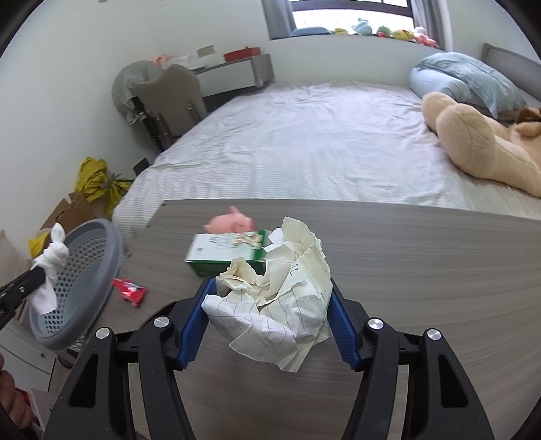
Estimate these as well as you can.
Q1. Which sits in front relative to the camera, the surface at (x=398, y=323) or the surface at (x=282, y=50)?
A1. surface at (x=398, y=323)

Q2. What distance is the surface at (x=137, y=258) from the camera at, in centimetres?
A2. 25.0

Q3. Which is nearer to us in this shot, the surface at (x=282, y=244) or the surface at (x=419, y=169)?
A3. surface at (x=282, y=244)

Q4. I'd like to know how much farther the surface at (x=370, y=195) is than the surface at (x=344, y=371) from where the camera is. (in centimetres)
A4. 26.2

Q5. Find the distance between the surface at (x=137, y=258) and the surface at (x=370, y=195). (in centimetres)
A5. 41.6

